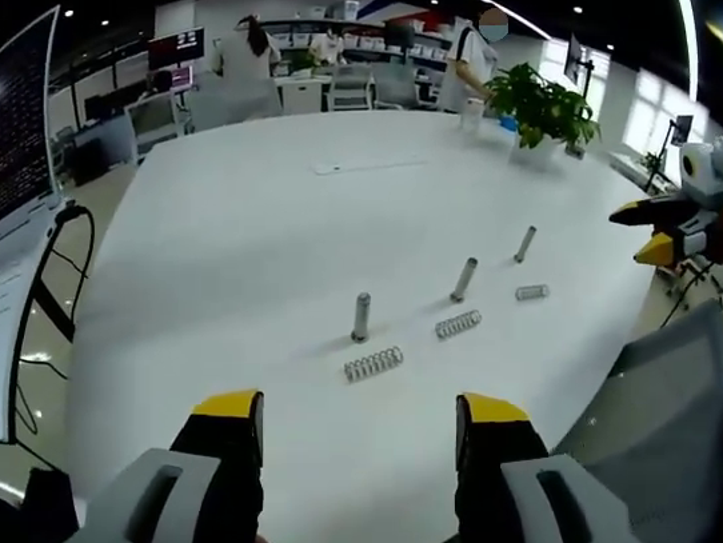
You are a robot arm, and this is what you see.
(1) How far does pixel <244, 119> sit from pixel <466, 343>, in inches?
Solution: 49.9 inches
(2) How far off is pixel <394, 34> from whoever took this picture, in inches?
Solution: 118.8 inches
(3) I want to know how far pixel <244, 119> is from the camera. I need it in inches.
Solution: 41.9 inches
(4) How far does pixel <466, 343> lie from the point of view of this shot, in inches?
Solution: 10.7 inches
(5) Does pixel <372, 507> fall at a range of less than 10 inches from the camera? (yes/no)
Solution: Yes
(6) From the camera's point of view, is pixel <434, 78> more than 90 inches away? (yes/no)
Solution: Yes
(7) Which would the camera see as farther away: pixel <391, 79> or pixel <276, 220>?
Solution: Pixel <391, 79>
